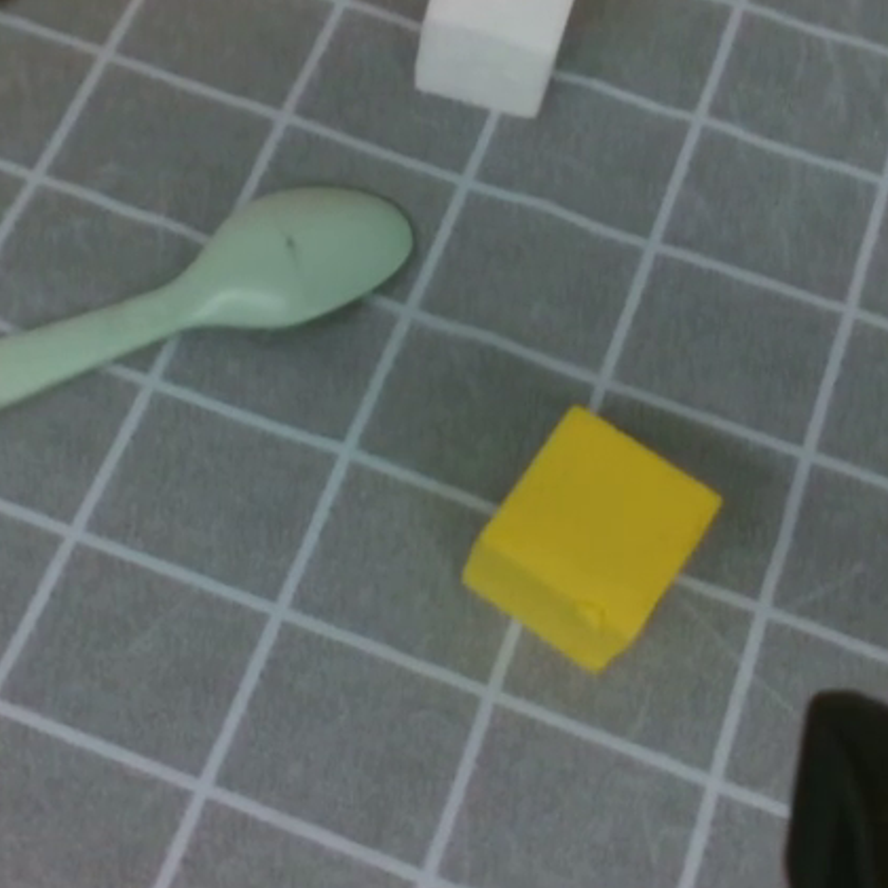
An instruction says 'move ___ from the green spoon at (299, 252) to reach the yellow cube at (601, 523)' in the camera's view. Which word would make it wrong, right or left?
left
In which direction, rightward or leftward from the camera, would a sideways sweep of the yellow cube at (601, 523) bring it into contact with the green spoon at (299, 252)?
leftward
